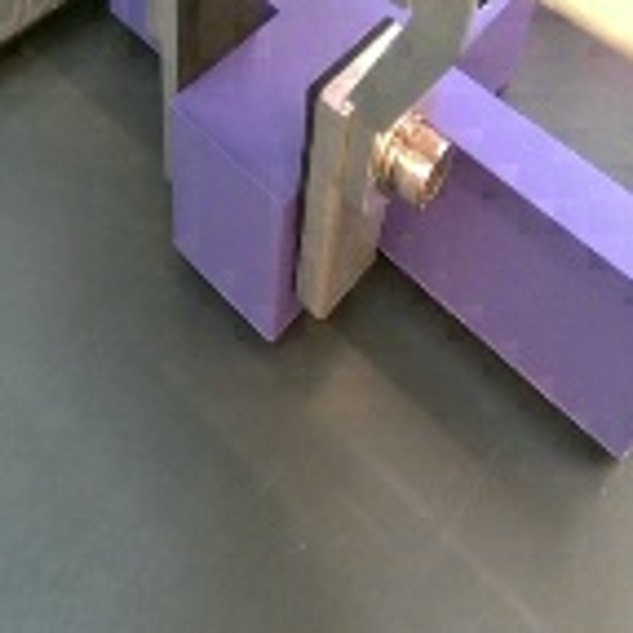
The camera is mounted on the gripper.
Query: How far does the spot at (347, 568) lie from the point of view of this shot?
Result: 12.7 centimetres.
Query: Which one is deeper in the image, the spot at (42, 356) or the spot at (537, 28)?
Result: The spot at (537, 28).
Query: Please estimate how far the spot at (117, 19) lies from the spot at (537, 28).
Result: 12.5 centimetres.
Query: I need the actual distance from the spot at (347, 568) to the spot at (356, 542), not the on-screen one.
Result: 0.5 centimetres.
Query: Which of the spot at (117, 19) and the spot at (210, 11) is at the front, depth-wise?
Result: The spot at (210, 11).
